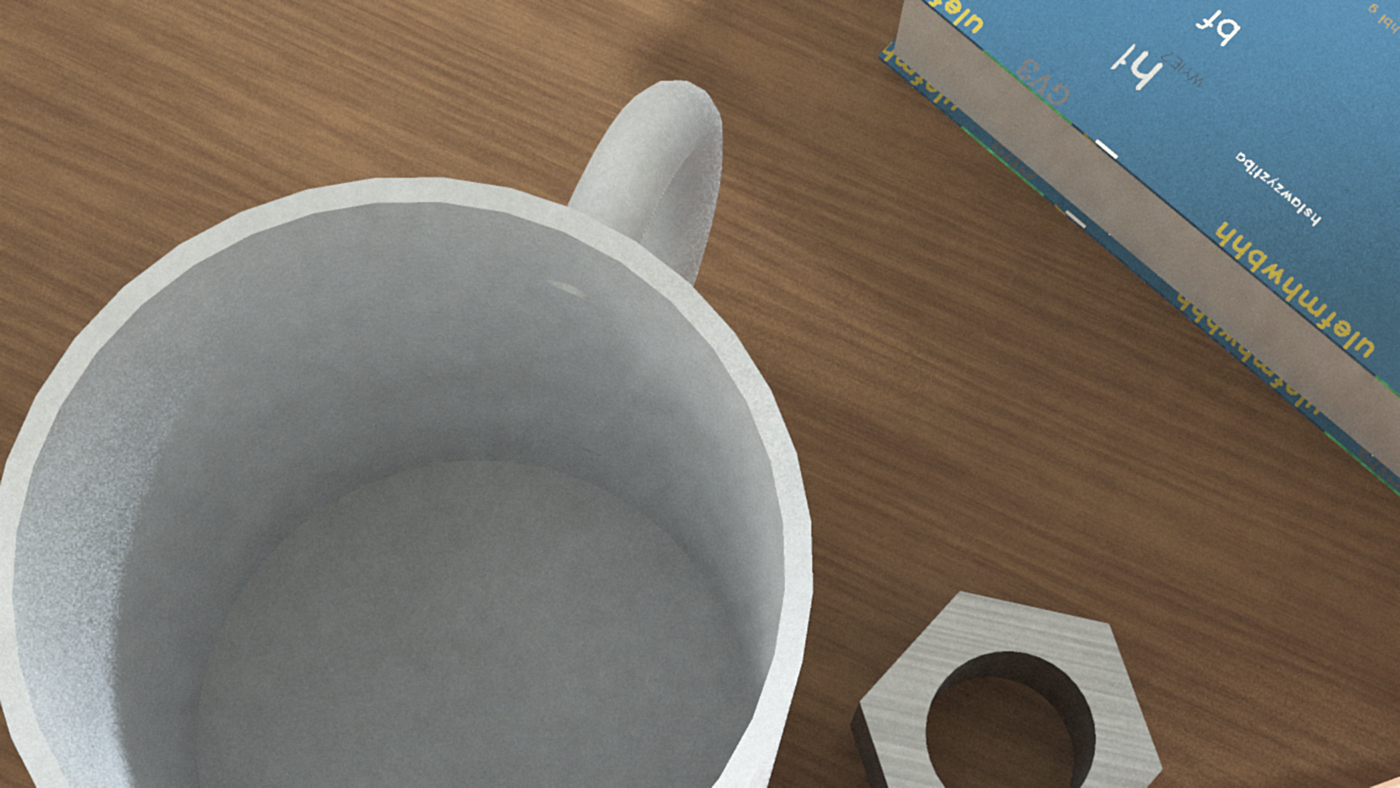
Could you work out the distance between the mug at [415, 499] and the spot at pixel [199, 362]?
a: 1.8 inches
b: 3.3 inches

b

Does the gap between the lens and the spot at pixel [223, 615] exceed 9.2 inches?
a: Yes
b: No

a

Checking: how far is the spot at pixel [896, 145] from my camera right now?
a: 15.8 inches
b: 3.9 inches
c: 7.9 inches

a

